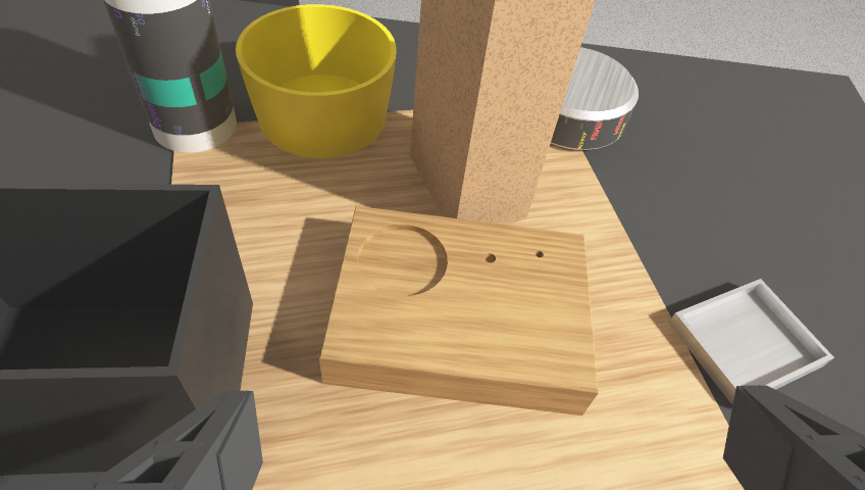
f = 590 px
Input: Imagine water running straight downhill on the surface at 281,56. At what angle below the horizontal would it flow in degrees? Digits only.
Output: 83
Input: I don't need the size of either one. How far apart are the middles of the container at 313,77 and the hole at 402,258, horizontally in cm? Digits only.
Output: 15.9
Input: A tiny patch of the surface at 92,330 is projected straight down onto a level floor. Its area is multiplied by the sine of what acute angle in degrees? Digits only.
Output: 90
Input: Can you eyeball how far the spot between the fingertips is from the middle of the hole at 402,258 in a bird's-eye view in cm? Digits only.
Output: 15.2
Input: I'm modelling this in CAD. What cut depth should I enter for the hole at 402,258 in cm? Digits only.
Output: 0.5
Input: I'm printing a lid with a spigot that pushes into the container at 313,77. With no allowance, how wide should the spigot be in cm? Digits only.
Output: 9.6
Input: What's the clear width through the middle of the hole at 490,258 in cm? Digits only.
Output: 0.6
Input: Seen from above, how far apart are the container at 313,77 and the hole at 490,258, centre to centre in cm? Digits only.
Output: 18.0
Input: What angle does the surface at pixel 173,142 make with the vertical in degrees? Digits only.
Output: 0
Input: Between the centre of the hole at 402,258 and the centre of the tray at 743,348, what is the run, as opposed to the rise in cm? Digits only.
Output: 19.7
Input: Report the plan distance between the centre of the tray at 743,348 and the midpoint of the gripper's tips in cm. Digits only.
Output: 21.9
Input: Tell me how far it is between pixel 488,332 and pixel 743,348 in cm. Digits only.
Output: 15.1
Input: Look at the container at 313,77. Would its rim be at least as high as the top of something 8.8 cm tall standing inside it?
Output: no
